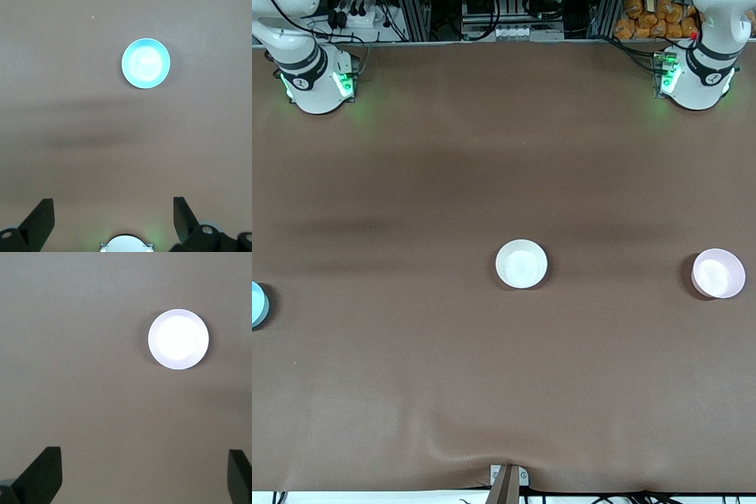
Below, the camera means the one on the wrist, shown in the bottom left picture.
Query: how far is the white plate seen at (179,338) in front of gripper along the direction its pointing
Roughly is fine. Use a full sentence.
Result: Depth-wise, along the approach, the white plate seen at (179,338) lies in front of the fingers by 44 cm.
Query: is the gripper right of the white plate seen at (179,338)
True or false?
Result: False
